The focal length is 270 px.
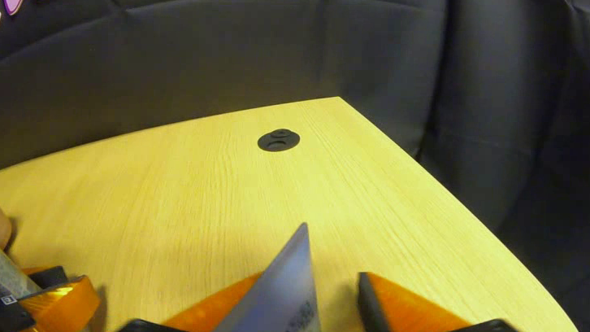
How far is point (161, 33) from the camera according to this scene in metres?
0.303

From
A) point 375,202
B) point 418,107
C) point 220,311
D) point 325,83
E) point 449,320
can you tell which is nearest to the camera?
point 449,320

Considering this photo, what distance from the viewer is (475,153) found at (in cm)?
47.6

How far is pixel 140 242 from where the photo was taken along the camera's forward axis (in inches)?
7.89

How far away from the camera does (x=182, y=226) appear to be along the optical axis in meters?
0.218

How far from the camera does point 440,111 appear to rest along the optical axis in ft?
1.696

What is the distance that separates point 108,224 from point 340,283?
9.32 inches

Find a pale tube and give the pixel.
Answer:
[277, 309]

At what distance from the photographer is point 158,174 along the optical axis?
29.4cm

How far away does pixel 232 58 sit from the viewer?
37.1 centimetres

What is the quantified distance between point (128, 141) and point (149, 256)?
0.915 ft

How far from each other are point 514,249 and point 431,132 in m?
0.416

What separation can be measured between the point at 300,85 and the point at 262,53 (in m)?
0.097

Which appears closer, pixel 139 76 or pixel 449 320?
pixel 449 320

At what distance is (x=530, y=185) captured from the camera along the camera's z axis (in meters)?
0.387

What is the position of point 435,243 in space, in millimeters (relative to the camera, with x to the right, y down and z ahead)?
(111, 71, 178)

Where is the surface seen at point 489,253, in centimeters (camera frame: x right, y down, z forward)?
(15.5, 8.1, 15.6)

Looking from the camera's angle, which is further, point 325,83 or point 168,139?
point 325,83
